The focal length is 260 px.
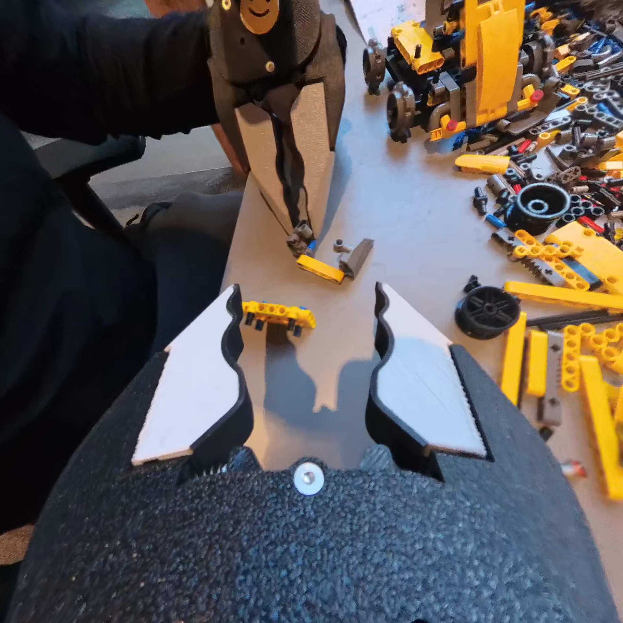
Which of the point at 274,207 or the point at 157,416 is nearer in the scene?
the point at 157,416

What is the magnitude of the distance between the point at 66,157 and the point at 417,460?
0.582m

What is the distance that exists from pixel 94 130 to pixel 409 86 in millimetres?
359

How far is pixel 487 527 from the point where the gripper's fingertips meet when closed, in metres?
0.123

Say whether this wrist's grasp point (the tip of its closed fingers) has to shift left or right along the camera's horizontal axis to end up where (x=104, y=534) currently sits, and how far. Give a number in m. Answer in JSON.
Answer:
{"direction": "left", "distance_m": 0.037}

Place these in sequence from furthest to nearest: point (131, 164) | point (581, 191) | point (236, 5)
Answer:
point (131, 164)
point (581, 191)
point (236, 5)

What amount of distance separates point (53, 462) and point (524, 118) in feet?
1.780

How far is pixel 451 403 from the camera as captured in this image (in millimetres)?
72

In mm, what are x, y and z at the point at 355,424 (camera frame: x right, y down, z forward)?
(28, 73, 169)

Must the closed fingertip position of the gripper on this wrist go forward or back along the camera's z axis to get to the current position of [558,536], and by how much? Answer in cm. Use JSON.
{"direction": "back", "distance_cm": 10.5}

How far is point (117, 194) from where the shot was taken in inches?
57.19

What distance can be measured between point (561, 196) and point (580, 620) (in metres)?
0.228

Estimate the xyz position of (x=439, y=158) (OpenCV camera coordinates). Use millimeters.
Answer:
(115, -137, 235)

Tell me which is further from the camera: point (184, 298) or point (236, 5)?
point (184, 298)

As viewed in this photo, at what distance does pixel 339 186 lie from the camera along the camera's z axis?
0.248m

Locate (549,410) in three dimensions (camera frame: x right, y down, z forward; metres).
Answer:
(0.131, 0.055, 0.144)

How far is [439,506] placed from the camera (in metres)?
0.048

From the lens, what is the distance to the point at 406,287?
197 millimetres

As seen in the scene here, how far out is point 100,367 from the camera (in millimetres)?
267

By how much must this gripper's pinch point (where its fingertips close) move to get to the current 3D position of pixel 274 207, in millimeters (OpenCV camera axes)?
(-29, -70, 57)

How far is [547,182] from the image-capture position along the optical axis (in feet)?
0.599

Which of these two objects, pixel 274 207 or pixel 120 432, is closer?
pixel 120 432

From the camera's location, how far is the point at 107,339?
272mm

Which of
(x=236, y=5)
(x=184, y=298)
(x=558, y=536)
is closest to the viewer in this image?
(x=558, y=536)

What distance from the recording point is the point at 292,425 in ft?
0.580

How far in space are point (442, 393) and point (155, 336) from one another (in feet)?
1.143

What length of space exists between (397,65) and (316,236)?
0.669 feet
